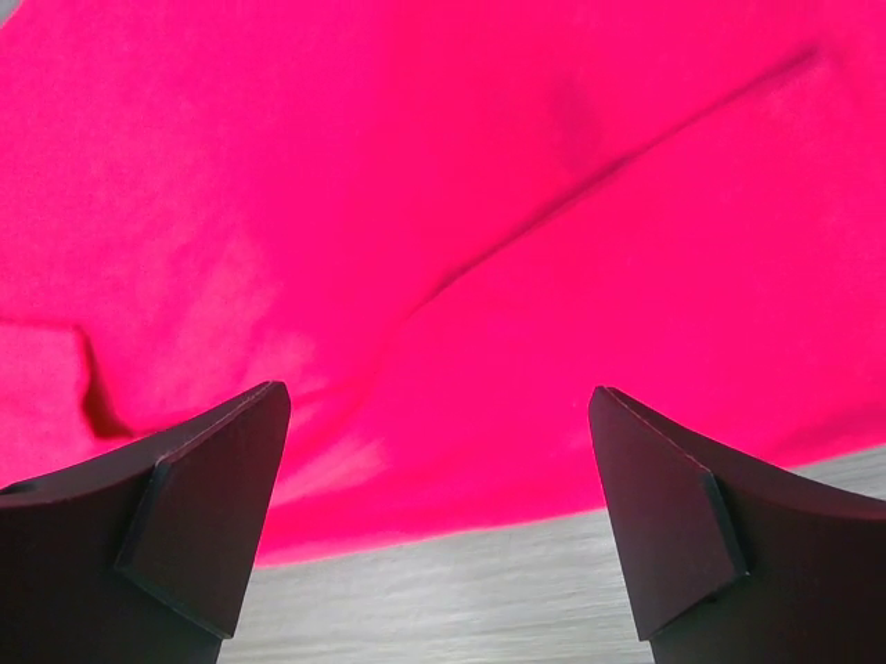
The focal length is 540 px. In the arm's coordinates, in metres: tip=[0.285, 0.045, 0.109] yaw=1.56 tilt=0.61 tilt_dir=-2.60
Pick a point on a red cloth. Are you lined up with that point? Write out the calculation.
Red cloth: at (447, 217)
Spot straight below the gripper: (514, 300)
Error right in the image ≈ -0.030 m
Error up in the image ≈ 0.034 m
Image right, in the arm's axes = (cos(yaw), sin(yaw)) = (cos(1.56), sin(1.56)) = (0.011, 1.000)
Image up, in the arm's axes = (-sin(yaw), cos(yaw)) = (-1.000, 0.011)
Move = error right × image right + error up × image up = -0.030 × (0.011, 1.000) + 0.034 × (-1.000, 0.011) = (-0.034, -0.030) m
Goal = tip + move = (0.285, 0.045) + (-0.034, -0.030) = (0.251, 0.015) m
Length of the move = √((-0.034)² + (-0.030)²) = 0.045 m
Lined up (within 0.02 m)? 0.045 ≥ 0.02, so no
